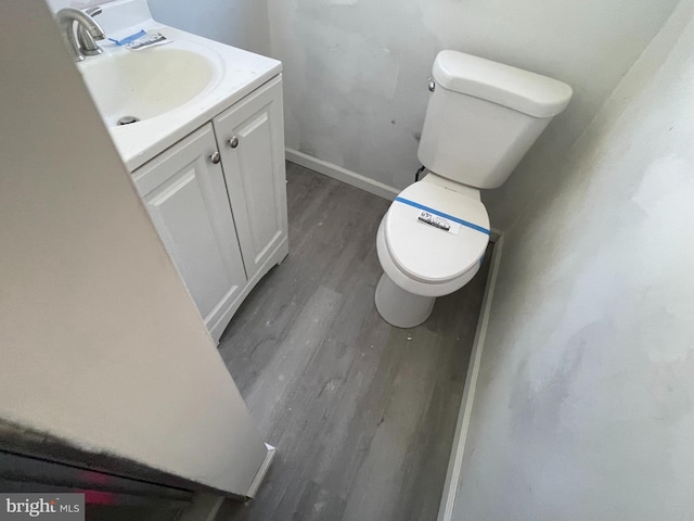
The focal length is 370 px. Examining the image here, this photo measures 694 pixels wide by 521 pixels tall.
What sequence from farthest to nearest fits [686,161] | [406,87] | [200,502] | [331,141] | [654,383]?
[331,141] > [406,87] > [200,502] > [686,161] > [654,383]

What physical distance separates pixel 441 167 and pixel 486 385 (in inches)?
30.6

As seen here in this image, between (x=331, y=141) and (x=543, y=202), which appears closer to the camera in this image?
(x=543, y=202)

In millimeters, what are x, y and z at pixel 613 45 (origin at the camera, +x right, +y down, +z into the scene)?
(800, -647, 1114)

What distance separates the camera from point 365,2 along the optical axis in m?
1.38

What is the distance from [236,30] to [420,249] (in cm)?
116

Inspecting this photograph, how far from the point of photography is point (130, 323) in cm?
36

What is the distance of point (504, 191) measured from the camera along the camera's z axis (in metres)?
1.59

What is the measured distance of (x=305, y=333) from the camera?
1.41 meters

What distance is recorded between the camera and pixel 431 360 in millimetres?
1379

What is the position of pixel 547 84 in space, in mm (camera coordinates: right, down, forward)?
(622, -548, 1153)

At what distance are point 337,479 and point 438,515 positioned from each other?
12.1 inches

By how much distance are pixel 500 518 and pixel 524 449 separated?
0.15m

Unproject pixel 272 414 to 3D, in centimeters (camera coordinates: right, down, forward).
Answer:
(-24, 50, 122)

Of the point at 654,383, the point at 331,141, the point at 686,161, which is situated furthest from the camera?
the point at 331,141

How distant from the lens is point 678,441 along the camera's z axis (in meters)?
0.41

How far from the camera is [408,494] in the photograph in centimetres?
111

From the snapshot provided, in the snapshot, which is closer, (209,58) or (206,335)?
(206,335)

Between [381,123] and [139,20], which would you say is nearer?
[139,20]

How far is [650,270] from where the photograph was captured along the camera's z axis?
0.56 m

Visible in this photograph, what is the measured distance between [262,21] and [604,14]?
4.14ft

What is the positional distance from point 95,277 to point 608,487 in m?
0.64

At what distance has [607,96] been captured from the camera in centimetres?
119
